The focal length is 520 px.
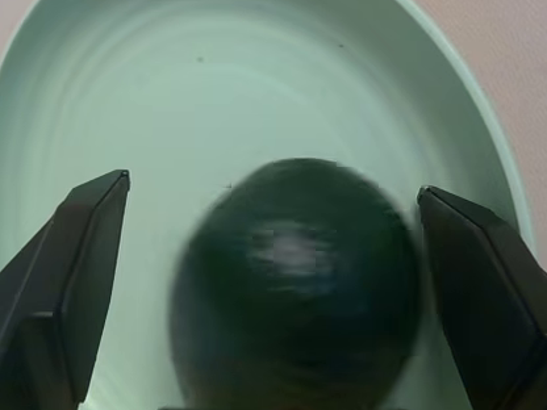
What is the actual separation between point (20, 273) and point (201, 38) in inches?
4.01

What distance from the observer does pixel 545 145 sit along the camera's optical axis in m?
0.128

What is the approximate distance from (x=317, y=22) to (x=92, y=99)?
9.4 cm

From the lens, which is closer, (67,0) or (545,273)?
(545,273)

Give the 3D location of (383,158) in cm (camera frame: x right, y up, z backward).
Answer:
(3.0, 1.3, -14.4)

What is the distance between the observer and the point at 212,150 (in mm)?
170

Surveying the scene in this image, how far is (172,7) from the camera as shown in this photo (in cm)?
16.1

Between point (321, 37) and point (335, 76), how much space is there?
0.012 meters

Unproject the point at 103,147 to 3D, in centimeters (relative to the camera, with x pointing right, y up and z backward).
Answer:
(-6.6, 2.2, -19.5)

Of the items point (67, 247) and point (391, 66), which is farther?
point (391, 66)

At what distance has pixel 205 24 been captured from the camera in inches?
6.29

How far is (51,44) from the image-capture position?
181 millimetres

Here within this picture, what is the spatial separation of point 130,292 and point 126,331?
0.66 inches

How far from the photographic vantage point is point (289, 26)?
0.149 meters

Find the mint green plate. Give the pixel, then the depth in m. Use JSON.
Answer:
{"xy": [205, 50], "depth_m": 0.164}

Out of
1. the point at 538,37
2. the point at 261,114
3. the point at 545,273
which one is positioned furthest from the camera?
the point at 261,114

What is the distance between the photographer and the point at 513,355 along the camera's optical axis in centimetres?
8.5

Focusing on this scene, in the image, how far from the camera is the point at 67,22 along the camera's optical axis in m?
0.175
